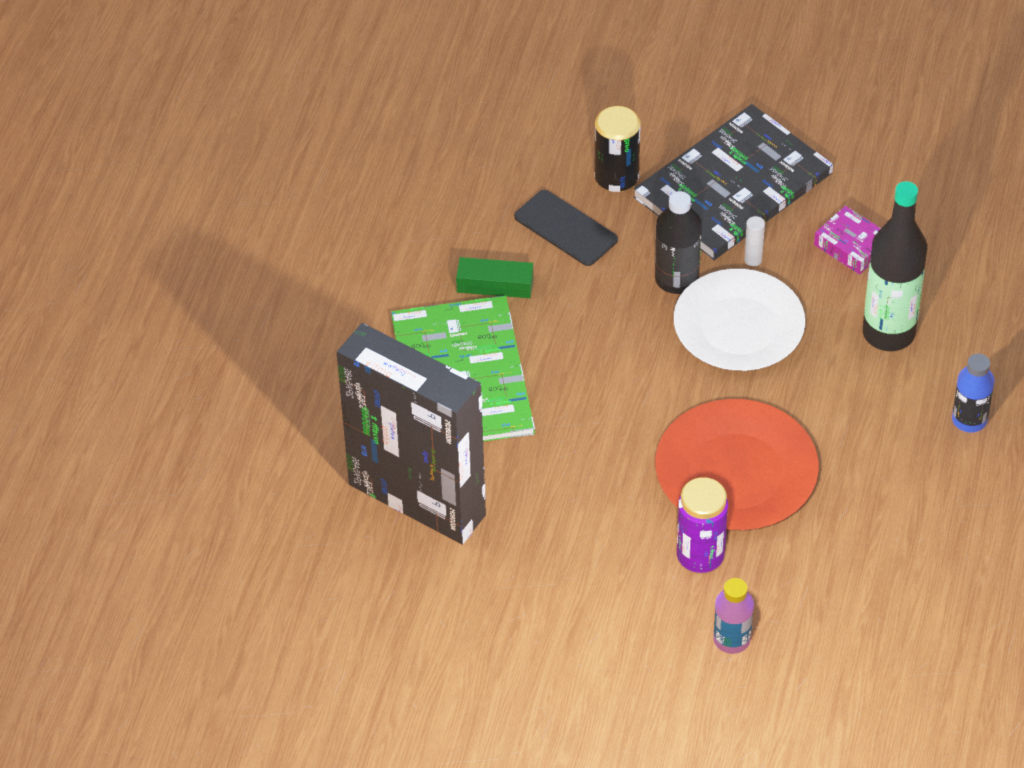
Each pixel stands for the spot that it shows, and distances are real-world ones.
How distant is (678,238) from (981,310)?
17.78 inches

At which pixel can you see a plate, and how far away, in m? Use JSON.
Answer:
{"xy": [740, 459], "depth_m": 4.346}

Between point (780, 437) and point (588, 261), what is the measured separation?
1.360 ft

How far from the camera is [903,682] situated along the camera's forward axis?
4.124 meters

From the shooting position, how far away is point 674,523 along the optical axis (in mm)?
4286

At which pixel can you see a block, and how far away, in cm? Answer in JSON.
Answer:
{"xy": [495, 277], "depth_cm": 451.5}

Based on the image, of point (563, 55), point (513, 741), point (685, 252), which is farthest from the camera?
point (563, 55)

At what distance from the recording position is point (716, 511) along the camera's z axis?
4130 millimetres

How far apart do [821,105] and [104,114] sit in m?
1.080

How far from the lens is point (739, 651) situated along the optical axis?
415.4 cm

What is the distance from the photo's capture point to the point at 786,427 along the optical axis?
4.363 m

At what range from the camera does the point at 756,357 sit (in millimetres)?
4448

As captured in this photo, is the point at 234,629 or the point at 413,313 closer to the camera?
the point at 234,629

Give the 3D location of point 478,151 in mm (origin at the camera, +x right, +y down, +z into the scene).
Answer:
(-50, -346, 4710)

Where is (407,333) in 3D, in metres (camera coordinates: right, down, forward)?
(-0.148, -0.072, 4.480)

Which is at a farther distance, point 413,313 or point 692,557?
point 413,313

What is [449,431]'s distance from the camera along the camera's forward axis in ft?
13.384

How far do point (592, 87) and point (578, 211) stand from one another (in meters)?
0.257

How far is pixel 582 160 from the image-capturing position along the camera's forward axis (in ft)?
15.406
